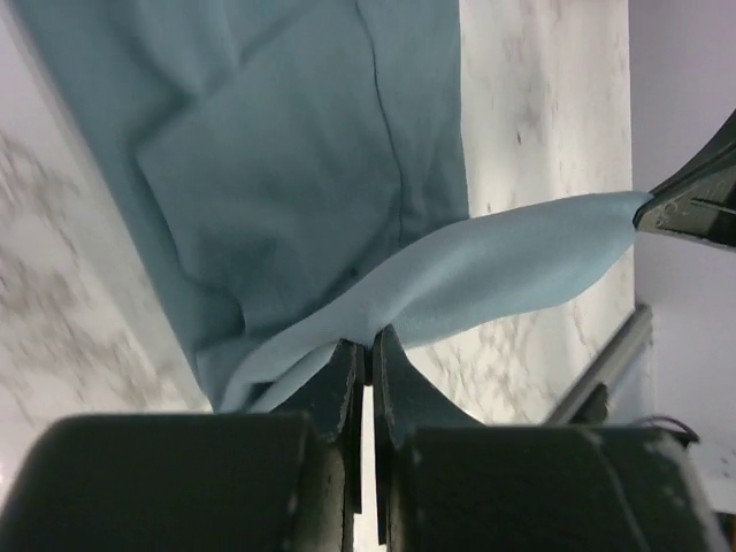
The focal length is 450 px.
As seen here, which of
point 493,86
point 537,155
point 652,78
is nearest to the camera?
point 493,86

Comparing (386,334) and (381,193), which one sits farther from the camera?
(381,193)

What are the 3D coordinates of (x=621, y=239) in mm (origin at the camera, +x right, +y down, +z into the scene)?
(149, -23, 270)

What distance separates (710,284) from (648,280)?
8.8 cm

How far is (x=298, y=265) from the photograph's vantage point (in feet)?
0.954

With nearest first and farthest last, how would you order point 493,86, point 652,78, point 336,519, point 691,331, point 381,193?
1. point 336,519
2. point 381,193
3. point 493,86
4. point 652,78
5. point 691,331

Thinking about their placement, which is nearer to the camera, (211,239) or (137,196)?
(137,196)

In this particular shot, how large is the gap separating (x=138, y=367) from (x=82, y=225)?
3.11 inches

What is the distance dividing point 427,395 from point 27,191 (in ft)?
0.678

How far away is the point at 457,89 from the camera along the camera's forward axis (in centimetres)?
37.2

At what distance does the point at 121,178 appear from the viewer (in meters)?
0.221

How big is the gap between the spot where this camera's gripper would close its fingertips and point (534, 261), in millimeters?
118

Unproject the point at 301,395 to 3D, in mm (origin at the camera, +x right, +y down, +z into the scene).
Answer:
(-14, 23, 88)

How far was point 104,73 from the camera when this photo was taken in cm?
21.0

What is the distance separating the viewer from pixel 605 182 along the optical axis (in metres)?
0.593

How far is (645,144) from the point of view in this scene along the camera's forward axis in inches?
26.30

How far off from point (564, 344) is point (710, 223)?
32.6 cm

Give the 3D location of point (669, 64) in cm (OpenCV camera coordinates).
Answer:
(40.0, -28.8, 60.4)

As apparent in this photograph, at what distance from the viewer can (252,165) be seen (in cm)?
26.6

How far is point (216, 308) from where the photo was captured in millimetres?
263

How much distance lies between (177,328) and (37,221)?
0.084 meters

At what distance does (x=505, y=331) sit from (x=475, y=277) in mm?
300

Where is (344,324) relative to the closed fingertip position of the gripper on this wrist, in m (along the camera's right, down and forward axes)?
(-0.008, -0.003, -0.001)

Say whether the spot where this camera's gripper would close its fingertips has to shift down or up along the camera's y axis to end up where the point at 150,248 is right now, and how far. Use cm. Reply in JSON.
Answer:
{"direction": "up", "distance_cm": 3.4}

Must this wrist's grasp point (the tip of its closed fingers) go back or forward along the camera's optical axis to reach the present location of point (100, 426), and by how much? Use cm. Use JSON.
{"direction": "back", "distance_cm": 11.6}

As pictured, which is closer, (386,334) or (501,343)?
(386,334)

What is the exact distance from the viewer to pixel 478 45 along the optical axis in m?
0.382
